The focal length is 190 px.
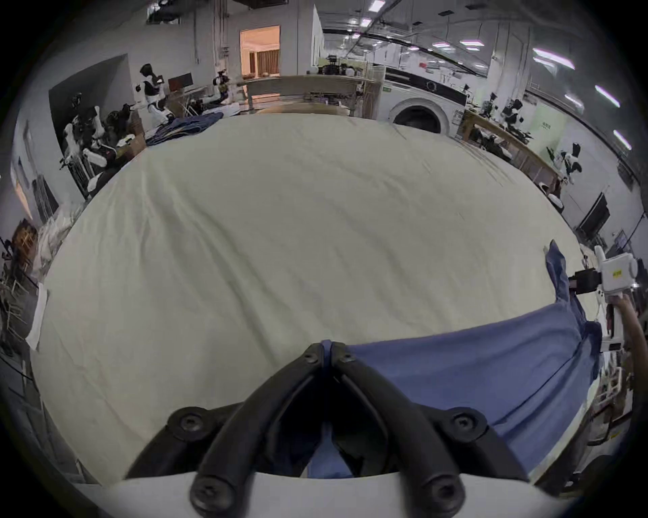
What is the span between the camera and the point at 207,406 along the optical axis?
10.7 centimetres

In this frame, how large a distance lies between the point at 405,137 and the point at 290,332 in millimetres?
643

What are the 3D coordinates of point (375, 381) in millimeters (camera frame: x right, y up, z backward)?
(24, -57, -76)

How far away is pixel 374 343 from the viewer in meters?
0.14

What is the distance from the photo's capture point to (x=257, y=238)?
21.0cm

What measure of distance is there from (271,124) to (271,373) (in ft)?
2.12

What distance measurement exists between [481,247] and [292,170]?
0.33 meters

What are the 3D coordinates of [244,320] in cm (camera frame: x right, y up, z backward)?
(-7.0, -5.3, -15.5)

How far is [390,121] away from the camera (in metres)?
0.95

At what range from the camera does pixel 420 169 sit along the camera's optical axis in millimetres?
356

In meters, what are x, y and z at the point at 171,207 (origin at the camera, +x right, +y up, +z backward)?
(-0.240, 0.081, -0.234)

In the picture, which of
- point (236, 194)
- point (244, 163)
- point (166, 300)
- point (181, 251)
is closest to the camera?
point (166, 300)

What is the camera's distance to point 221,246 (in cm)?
19.9

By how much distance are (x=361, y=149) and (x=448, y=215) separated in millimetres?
246

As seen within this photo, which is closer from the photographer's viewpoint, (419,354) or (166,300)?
(419,354)

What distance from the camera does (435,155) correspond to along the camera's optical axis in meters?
0.43

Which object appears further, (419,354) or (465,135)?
(465,135)

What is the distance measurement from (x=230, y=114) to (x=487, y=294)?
3845 mm

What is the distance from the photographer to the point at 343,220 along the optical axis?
0.24 metres

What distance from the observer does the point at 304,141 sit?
1.299 ft

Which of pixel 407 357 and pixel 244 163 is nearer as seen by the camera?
pixel 407 357

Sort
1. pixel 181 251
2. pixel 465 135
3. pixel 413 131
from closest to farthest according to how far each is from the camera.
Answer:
pixel 181 251, pixel 413 131, pixel 465 135

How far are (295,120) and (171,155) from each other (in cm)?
40.9
